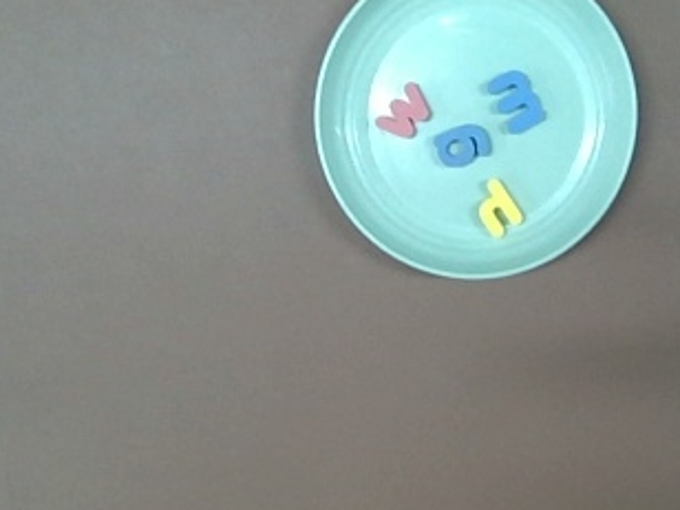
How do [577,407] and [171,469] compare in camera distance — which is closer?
[577,407]

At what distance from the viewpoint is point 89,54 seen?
58.6 centimetres

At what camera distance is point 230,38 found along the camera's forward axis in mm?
572

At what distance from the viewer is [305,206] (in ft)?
1.900

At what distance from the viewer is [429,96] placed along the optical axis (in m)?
0.553

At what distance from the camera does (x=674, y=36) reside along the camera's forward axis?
0.533 m

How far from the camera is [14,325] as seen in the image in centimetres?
61.9

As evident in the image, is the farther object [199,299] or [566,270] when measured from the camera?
[199,299]

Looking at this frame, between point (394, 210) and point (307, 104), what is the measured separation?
8.8 centimetres

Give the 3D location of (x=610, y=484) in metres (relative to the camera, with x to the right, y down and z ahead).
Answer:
(0.190, 0.161, 0.574)

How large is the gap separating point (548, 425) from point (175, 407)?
26.1 cm

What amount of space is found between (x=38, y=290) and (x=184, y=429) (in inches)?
5.41

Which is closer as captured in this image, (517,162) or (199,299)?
(517,162)

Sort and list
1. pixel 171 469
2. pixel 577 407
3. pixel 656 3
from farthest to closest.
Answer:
pixel 171 469, pixel 577 407, pixel 656 3

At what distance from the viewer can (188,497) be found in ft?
2.029

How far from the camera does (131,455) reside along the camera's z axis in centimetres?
62.0

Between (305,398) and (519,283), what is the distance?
168 mm

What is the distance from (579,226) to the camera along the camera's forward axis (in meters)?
0.533

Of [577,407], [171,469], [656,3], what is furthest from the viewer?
[171,469]

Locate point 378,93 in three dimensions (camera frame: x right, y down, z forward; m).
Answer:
(0.026, -0.102, 0.555)

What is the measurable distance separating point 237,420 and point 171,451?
5.4 cm

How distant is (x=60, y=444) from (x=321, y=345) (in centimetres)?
20.3

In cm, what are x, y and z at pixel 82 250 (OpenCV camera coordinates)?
(-17.2, -0.2, 60.4)
